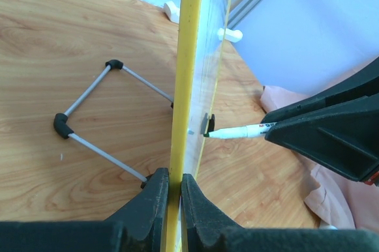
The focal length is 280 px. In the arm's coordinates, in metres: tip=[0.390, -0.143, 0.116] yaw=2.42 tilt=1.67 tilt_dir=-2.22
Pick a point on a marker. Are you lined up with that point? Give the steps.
Marker: at (237, 130)
Spot straight below the gripper: (86, 250)
Offset right in the picture ≈ 0.052 m
Offset up in the picture ≈ 0.068 m
Picture right, in the arm's axes = (cos(yaw), sin(yaw)) = (cos(2.42), sin(2.42)) = (-0.751, 0.661)
Picture up, in the arm's axes = (-sin(yaw), cos(yaw)) = (-0.661, -0.751)
Move = offset right * picture right + offset up * picture up = 0.052 * (-0.751, 0.661) + 0.068 * (-0.661, -0.751) = (-0.084, -0.017) m
Goal = tip + move = (0.390, -0.143) + (-0.084, -0.017) = (0.306, -0.160) m
Length of the move = sqrt((-0.084)^2 + (-0.017)^2) = 0.086 m
Lined up (within 0.02 m)? 0.086 >= 0.02, so no
